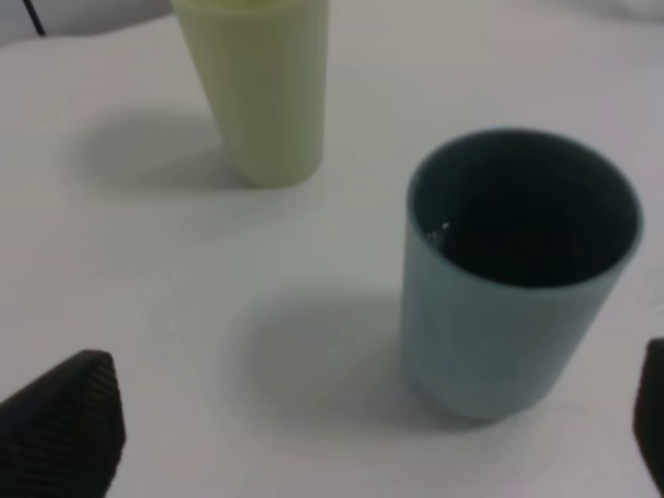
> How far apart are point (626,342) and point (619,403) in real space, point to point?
~3 cm
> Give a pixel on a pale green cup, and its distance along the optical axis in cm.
(258,89), 33 cm
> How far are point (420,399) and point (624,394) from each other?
~9 cm
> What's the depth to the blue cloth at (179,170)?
Not in the image
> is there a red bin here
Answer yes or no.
No
